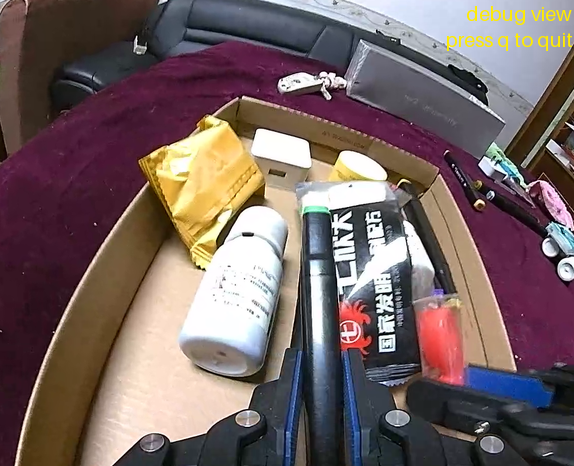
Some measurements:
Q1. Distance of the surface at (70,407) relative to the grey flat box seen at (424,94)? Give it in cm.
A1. 55.9 centimeters.

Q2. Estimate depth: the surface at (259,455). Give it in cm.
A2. 6.2 centimeters.

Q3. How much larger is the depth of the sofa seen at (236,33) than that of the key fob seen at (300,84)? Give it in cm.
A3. 81.0 centimeters.

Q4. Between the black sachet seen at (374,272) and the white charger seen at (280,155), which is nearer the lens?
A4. The black sachet.

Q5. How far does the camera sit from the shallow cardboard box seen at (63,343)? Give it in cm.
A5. 8.0 centimeters.

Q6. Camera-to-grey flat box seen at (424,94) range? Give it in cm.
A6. 44.6 centimeters.

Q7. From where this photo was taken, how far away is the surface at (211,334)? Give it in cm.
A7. 9.7 centimeters.

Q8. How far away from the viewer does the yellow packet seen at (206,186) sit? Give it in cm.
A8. 15.1 centimeters.

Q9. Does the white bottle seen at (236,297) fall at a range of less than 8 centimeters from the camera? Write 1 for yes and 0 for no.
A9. 0

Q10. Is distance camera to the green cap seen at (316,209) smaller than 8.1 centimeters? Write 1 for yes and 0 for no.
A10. 0

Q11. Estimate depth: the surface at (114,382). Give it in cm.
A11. 10.2 centimeters.

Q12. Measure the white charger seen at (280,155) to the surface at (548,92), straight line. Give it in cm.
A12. 183.1 centimeters.

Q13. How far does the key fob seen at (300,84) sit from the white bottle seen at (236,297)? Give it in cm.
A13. 38.3 centimeters.

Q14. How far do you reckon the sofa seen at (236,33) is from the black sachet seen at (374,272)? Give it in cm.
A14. 147.2 centimeters.

